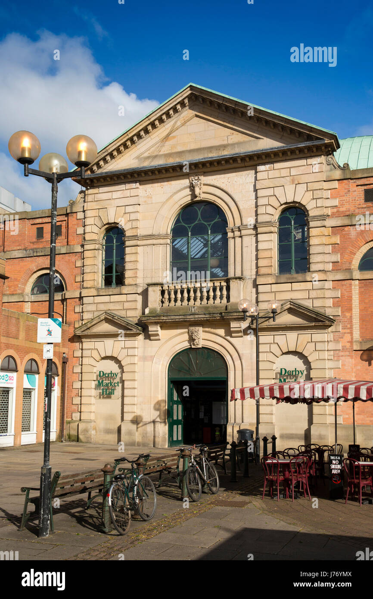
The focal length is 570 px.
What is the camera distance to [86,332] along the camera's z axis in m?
26.2

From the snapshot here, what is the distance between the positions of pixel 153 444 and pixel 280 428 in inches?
216

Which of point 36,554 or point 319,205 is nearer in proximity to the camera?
point 36,554

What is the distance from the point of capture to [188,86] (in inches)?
1015

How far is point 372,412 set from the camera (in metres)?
21.2

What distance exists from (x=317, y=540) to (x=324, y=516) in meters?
2.20

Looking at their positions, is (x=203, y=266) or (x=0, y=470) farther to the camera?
(x=203, y=266)

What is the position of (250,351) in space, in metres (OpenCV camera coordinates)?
(2.58, 2.11, 23.31)

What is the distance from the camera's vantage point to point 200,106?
26.0 m

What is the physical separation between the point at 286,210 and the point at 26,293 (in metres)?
13.6

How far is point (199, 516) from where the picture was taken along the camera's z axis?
1127 centimetres

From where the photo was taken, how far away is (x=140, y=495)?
10.6m

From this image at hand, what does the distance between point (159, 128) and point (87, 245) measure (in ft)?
21.0

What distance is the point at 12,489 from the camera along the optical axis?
13.9 meters

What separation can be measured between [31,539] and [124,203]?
765 inches

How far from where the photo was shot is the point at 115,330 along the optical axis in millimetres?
25609

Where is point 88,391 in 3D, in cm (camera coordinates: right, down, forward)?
(-442, 413, 2592)

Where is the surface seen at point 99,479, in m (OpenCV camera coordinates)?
(-1.73, 3.57, 11.38)

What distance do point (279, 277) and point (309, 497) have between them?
11.4m

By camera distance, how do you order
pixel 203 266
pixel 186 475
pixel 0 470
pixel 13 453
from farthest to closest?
1. pixel 203 266
2. pixel 13 453
3. pixel 0 470
4. pixel 186 475

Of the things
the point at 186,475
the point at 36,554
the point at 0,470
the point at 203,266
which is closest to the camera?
the point at 36,554

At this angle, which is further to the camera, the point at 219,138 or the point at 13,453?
the point at 219,138

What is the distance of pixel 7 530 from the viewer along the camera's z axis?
9875 mm
